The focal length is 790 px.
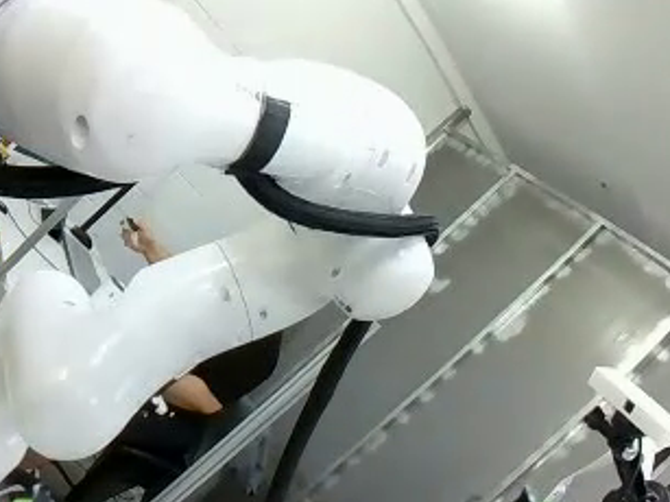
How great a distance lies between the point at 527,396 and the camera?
2.93 metres

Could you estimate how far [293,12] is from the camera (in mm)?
3516

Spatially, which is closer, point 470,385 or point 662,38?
point 662,38

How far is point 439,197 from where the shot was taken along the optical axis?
388.6 cm

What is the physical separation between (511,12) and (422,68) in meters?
0.99

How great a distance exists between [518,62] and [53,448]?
2892 mm

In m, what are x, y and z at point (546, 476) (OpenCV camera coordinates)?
(0.764, 0.781, 2.669)

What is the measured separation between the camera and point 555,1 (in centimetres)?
265.9

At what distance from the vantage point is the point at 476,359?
3165mm

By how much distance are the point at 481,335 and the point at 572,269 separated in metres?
0.47

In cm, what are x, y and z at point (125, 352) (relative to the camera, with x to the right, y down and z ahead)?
(-18.6, 9.0, 68.5)

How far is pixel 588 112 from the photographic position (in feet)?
9.72

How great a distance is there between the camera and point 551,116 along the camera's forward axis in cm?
325.8

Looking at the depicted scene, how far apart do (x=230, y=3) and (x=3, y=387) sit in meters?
2.93

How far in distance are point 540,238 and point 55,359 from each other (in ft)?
9.67

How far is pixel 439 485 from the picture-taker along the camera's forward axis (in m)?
2.86

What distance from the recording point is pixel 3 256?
1.93m

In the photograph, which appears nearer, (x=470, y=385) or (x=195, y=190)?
(x=470, y=385)

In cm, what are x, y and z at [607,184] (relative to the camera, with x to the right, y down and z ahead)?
(113.8, -28.9, 317.7)

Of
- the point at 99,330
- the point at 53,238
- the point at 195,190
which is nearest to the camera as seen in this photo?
the point at 99,330

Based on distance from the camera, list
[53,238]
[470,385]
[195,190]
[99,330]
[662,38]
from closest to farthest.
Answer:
[99,330]
[662,38]
[53,238]
[470,385]
[195,190]

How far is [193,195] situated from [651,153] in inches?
74.46
